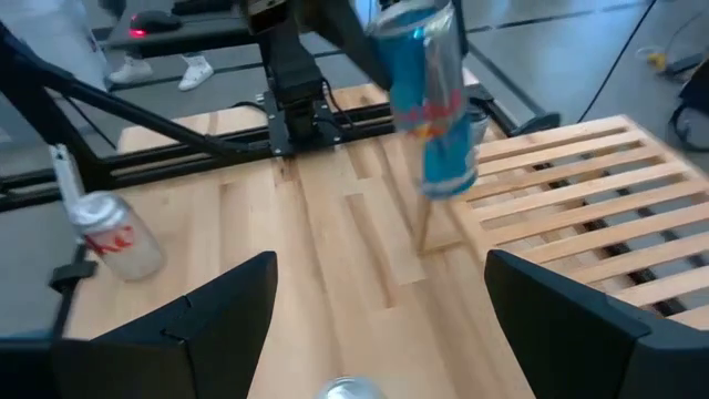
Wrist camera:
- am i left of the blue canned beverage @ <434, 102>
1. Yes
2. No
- 1
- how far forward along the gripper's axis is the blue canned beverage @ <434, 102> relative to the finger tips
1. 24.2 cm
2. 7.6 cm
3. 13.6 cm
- 3
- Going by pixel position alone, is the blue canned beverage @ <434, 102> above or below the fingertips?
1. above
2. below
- 1
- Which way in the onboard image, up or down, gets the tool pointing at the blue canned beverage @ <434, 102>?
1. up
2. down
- 1
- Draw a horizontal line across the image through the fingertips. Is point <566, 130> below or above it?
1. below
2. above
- 2
